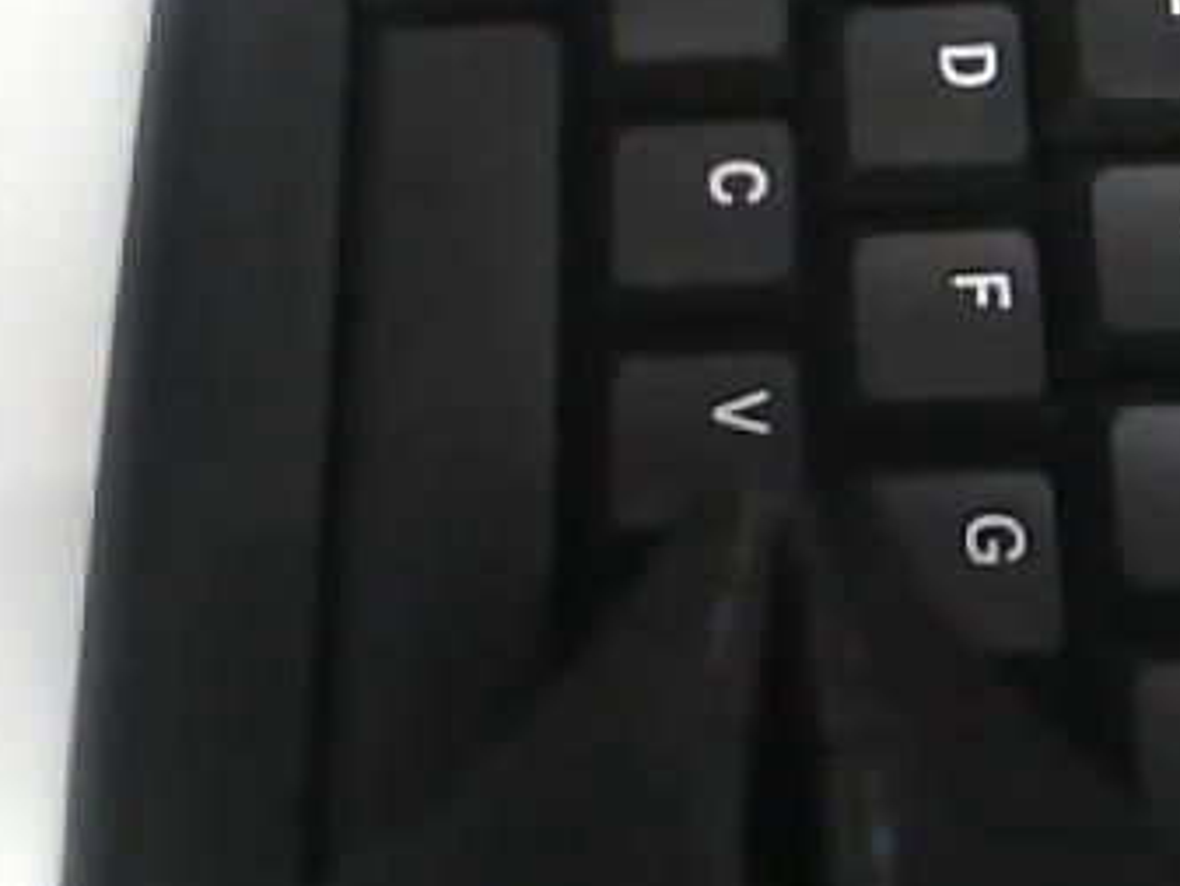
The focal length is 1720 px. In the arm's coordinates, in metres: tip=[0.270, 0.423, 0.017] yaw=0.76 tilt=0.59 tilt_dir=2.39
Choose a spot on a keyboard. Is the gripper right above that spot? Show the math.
Keyboard: at (1122, 15)
Spot straight below the gripper: (780, 705)
Offset right in the picture ≈ 0.028 m
Offset up in the picture ≈ 0.055 m
Picture right, in the arm's axes = (cos(yaw), sin(yaw)) = (cos(0.76), sin(0.76)) = (0.725, 0.689)
Picture up, in the arm's axes = (-sin(yaw), cos(yaw)) = (-0.689, 0.725)
Move = offset right · picture right + offset up · picture up = 0.028 · (0.725, 0.689) + 0.055 · (-0.689, 0.725) = (-0.018, 0.059) m
Target = tip + move = (0.270, 0.423) + (-0.018, 0.059) = (0.252, 0.482) m
Distance to move = √((-0.018)² + 0.059²) = 0.062 m
Lined up (within 0.02 m)? 0.062 ≥ 0.02, so no
